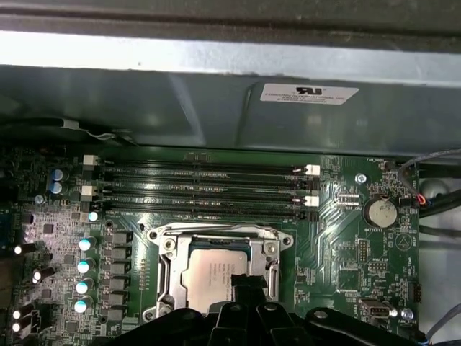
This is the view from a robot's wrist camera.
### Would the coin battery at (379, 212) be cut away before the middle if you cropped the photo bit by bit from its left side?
No.

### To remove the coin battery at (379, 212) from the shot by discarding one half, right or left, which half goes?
Right.

